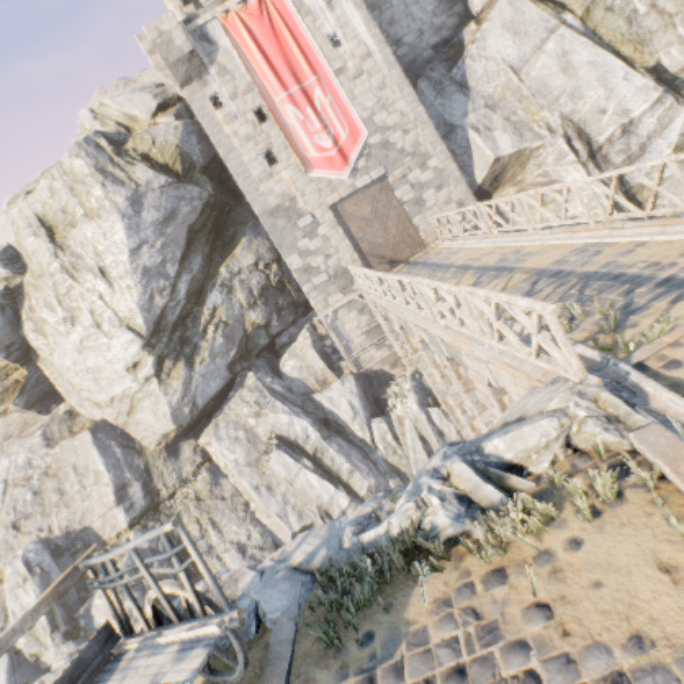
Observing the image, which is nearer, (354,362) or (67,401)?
(354,362)

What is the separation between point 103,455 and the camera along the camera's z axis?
24.0 metres

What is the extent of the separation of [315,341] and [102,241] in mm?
10922

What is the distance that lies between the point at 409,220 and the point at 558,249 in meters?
12.5

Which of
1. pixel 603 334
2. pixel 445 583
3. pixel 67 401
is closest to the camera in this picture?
pixel 445 583

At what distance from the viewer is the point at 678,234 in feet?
29.4

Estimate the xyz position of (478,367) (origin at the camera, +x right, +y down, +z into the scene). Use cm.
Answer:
(297, 48, 1191)

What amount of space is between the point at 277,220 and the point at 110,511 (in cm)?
1462

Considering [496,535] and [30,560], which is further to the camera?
[30,560]

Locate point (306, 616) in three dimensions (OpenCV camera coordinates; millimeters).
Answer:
(-393, 2799, 5771)

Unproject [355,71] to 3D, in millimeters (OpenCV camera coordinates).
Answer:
(587, -12255, 22436)

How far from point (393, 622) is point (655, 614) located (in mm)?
2137

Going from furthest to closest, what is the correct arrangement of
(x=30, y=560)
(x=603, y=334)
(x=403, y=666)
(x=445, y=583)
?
(x=30, y=560) → (x=603, y=334) → (x=445, y=583) → (x=403, y=666)

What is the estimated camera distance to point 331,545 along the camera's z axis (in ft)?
21.4

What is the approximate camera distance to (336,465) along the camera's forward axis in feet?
74.6

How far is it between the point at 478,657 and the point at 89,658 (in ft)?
12.5

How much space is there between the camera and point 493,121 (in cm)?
2382

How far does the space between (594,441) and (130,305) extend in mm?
20996

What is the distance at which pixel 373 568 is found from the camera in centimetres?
564

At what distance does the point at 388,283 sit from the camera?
1538 centimetres

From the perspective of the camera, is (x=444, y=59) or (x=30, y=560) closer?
(x=30, y=560)

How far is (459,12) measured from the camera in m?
25.4

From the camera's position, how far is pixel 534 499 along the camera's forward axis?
5227 mm
